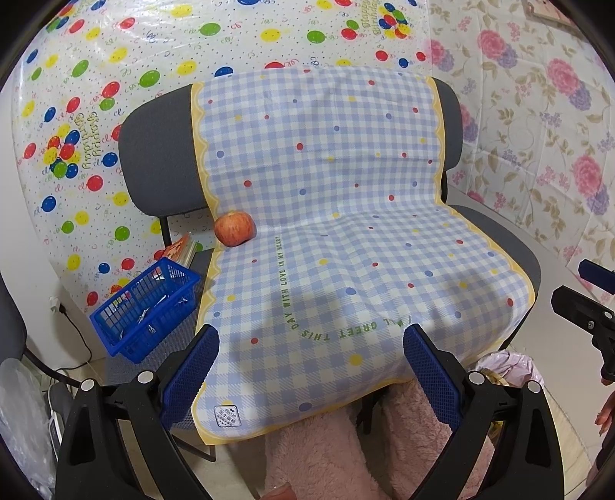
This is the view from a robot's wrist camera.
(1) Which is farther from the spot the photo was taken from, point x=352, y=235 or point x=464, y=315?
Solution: point x=352, y=235
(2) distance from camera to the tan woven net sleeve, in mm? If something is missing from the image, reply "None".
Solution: None
